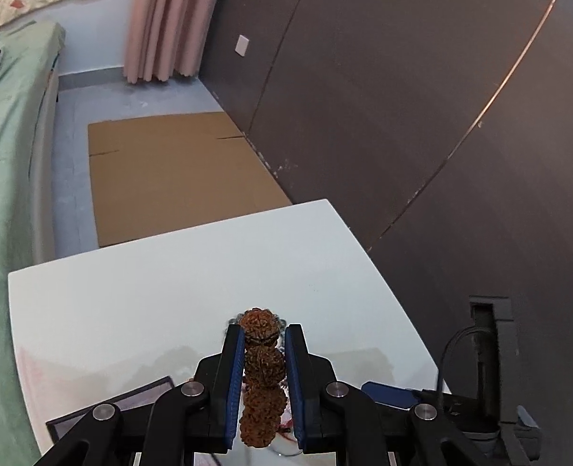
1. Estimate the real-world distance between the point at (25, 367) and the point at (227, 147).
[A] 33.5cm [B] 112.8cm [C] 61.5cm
B
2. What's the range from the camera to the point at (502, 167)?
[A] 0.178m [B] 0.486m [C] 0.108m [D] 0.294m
B
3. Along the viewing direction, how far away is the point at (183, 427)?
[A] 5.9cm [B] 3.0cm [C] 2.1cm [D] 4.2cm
A
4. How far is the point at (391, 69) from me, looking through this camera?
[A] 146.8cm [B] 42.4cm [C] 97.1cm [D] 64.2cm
D
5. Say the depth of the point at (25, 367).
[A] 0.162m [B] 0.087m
A
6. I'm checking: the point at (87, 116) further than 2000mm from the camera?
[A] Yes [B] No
B
